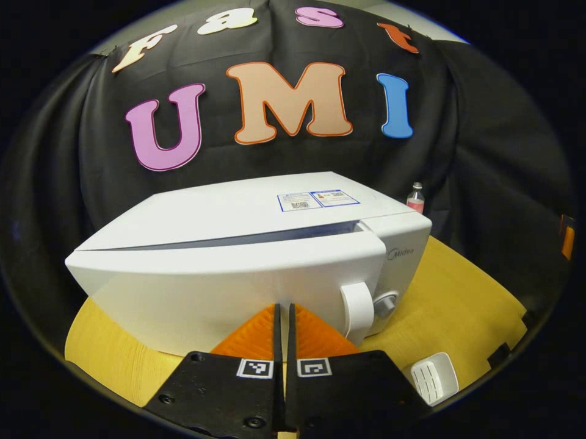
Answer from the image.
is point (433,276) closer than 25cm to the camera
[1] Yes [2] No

[2]

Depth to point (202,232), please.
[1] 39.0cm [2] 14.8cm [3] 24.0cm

[2]

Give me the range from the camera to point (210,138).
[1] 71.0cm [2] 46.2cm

[2]

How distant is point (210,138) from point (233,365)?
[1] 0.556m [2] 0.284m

[1]

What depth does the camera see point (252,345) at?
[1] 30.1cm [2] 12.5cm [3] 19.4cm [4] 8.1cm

[4]

